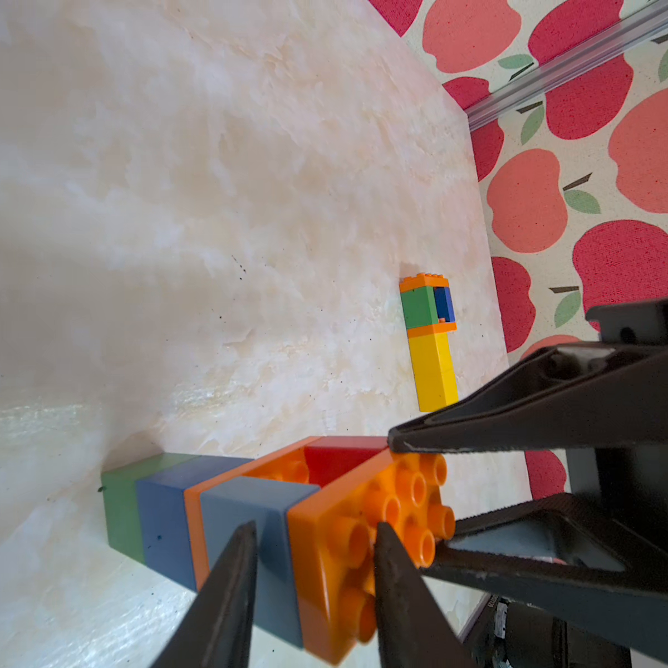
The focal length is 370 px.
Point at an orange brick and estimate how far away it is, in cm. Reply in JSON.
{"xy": [389, 490], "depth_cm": 10.7}
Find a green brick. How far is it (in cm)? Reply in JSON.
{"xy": [118, 481], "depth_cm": 16.3}
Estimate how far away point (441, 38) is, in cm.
60.4
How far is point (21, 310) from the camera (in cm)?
16.2
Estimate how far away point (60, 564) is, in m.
0.157
